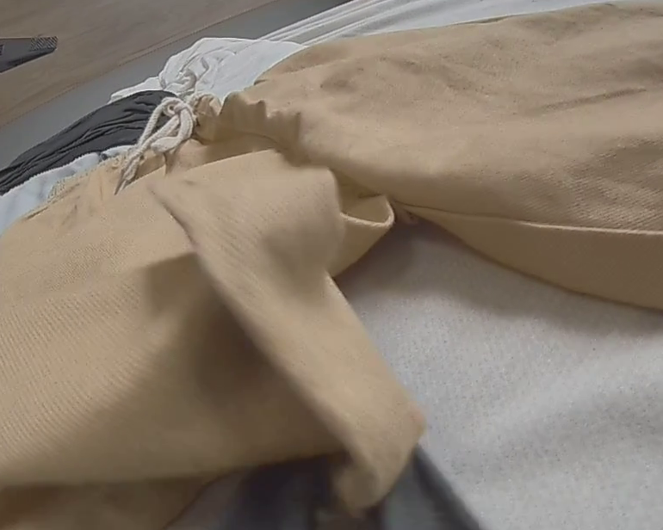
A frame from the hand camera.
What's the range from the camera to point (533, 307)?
9.5 cm.

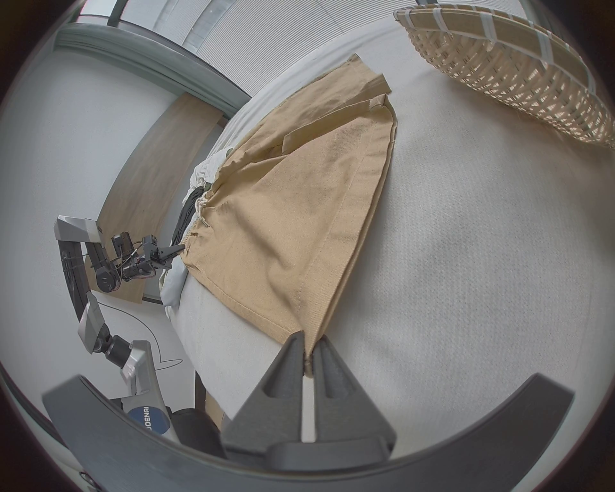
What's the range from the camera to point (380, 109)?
12.2 cm.

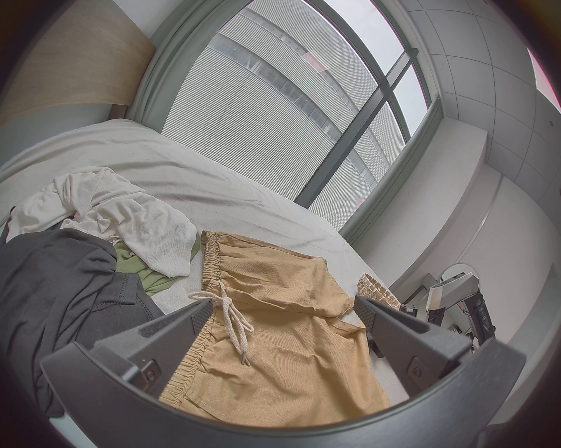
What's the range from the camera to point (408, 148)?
137.0 cm.

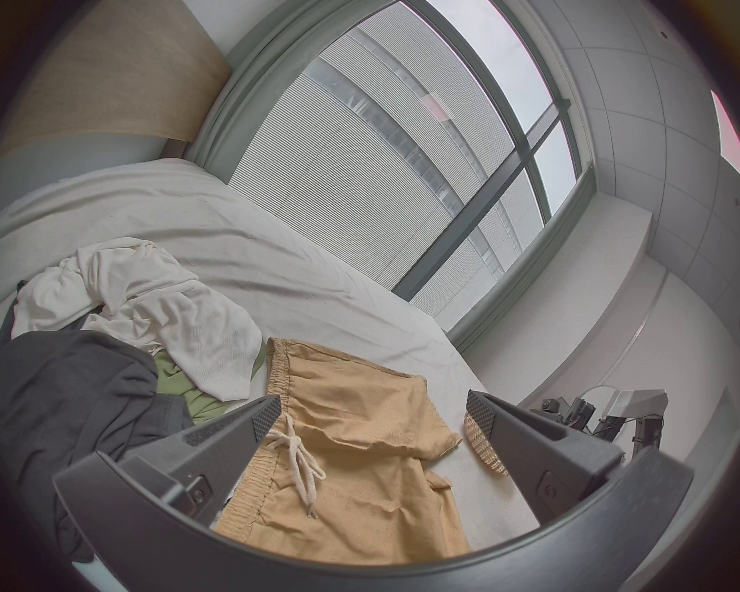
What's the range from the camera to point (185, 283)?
21.4 cm.

